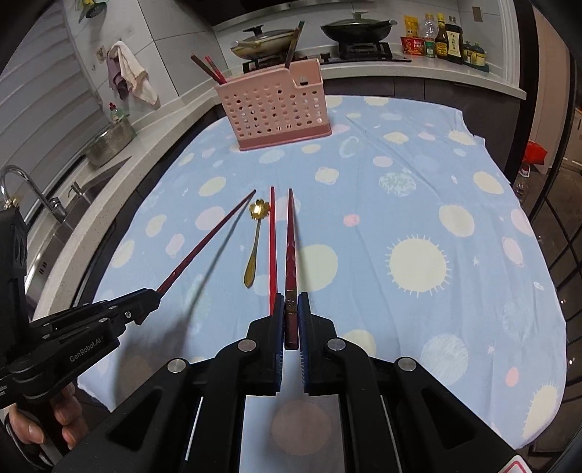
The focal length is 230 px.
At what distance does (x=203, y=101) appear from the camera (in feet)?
2.28

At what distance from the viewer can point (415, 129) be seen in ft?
1.17

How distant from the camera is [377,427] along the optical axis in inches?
1.56

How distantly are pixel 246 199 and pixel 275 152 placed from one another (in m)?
0.12

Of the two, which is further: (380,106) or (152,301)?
(380,106)

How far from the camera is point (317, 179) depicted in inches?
12.24

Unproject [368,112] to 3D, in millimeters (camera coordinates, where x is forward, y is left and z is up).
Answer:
(430, -170, 275)

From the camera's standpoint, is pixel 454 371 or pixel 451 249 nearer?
pixel 454 371

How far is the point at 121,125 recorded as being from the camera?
632 millimetres

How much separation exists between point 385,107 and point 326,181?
30.5 centimetres

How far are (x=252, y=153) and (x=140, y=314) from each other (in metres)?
0.35

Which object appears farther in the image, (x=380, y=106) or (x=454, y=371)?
(x=380, y=106)

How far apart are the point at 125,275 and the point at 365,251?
0.35 m

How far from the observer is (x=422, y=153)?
303 mm

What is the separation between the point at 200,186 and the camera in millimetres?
382

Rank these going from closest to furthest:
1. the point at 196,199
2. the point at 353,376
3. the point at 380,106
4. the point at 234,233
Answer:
the point at 353,376 < the point at 234,233 < the point at 196,199 < the point at 380,106

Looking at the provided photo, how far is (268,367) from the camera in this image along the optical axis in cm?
7.0

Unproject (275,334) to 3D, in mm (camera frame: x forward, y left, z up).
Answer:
(86, 7, -39)

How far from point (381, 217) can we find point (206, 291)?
8.38 inches

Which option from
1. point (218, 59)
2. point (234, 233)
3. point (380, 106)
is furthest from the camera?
point (218, 59)

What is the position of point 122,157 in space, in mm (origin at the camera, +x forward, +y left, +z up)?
(588, 578, 278)

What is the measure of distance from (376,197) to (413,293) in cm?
13.0

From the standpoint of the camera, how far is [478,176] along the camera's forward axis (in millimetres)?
248
